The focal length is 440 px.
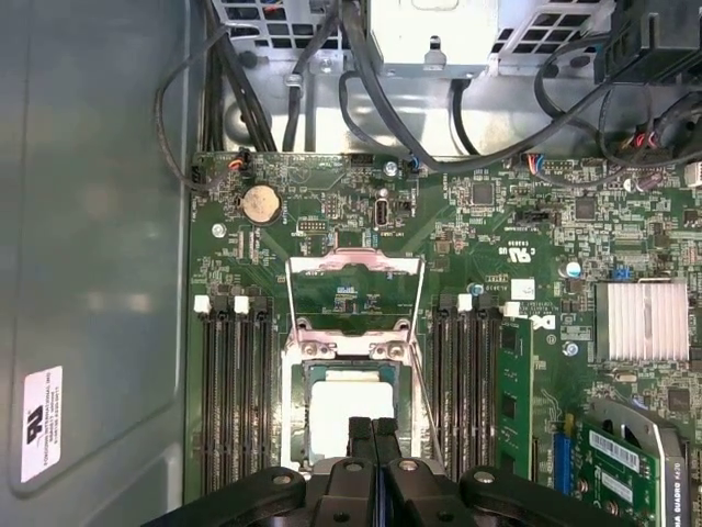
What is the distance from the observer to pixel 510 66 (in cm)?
26.4

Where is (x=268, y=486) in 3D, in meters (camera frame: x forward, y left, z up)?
(0.103, 0.019, -0.052)

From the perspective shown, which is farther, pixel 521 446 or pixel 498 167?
pixel 498 167

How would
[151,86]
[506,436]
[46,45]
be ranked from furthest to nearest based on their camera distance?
[506,436], [151,86], [46,45]

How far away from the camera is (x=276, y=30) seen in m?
0.232

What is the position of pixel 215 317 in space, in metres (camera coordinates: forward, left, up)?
(0.230, 0.070, -0.026)

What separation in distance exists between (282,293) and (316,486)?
13.8 centimetres

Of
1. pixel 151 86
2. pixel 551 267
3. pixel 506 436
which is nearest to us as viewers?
pixel 151 86

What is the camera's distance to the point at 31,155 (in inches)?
4.60

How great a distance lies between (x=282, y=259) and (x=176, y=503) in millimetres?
142

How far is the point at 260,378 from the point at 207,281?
0.060 metres

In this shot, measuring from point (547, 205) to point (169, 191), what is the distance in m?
0.203

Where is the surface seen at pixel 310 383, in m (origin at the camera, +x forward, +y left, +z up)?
(0.231, 0.020, -0.061)

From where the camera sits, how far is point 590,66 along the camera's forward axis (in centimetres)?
26.1

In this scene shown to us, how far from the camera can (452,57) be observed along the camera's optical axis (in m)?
0.162

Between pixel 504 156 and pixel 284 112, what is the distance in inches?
5.09

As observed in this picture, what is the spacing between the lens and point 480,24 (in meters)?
0.162

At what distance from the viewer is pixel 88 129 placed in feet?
0.474

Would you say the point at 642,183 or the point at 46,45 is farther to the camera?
the point at 642,183

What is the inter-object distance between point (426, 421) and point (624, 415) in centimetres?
9.3

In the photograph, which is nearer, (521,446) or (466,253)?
(521,446)

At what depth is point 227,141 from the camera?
0.259 metres

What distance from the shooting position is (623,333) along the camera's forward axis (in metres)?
0.227
